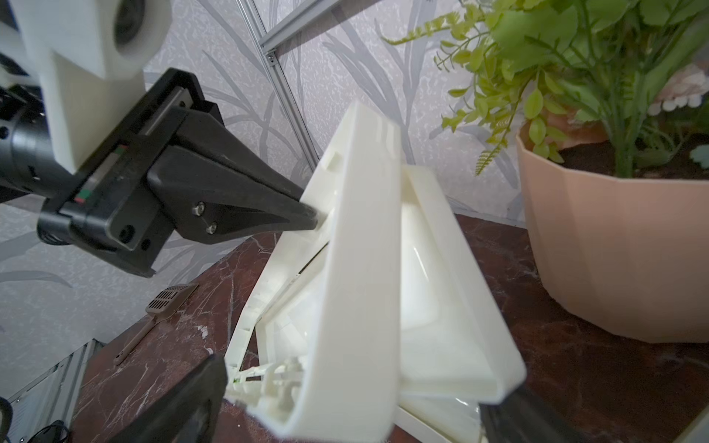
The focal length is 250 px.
How far apart sideways are the gripper tips and the plant pot at (619, 234), and in what direction?
Answer: About 195 millimeters right, I think.
How far is the plant pot at (619, 234) beyond where the jaws currently end, along the gripper axis?
Answer: It's 96 millimeters.
Is the plant pot at (619, 234) higher or lower than the gripper's aim point in the wrist camera, and by what distance?
Answer: A correction of 1 millimeter up.
